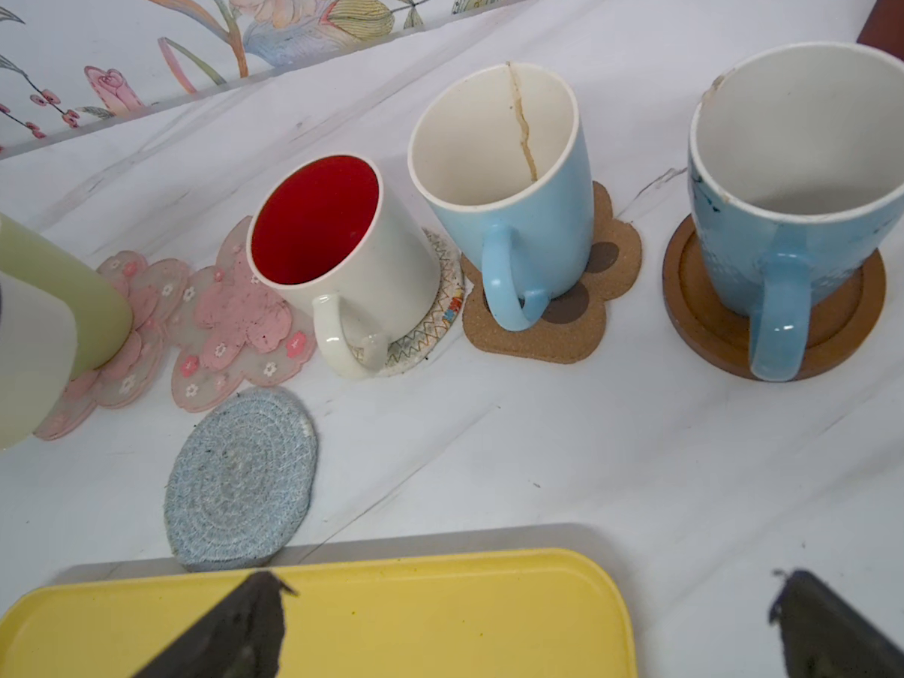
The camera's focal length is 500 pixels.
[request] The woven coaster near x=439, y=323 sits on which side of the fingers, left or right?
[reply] The woven coaster near x=439, y=323? left.
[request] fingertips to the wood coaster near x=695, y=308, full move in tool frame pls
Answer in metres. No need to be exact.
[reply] The hand-frame displacement from the fingertips to the wood coaster near x=695, y=308 is 0.10 metres to the right, 0.04 metres down and 0.19 metres forward.
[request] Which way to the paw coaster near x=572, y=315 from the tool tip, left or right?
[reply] For the paw coaster near x=572, y=315, it's right.
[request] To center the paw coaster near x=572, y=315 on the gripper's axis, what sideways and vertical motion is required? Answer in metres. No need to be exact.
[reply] The alignment correction needed for the paw coaster near x=572, y=315 in the tool frame is 0.03 metres to the right and 0.05 metres down.
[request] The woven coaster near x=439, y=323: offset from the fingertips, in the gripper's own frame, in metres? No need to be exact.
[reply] In the tool frame, the offset from the fingertips to the woven coaster near x=439, y=323 is 0.05 metres to the left, 0.06 metres down and 0.22 metres forward.
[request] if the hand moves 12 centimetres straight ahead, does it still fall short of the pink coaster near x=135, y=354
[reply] yes
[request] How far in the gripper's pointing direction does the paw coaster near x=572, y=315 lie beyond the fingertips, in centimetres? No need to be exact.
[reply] 20 centimetres.
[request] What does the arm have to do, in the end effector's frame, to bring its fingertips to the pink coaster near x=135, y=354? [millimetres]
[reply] Measured from the fingertips in the tool frame, the pink coaster near x=135, y=354 lies 295 millimetres to the left, 115 millimetres down and 274 millimetres forward.
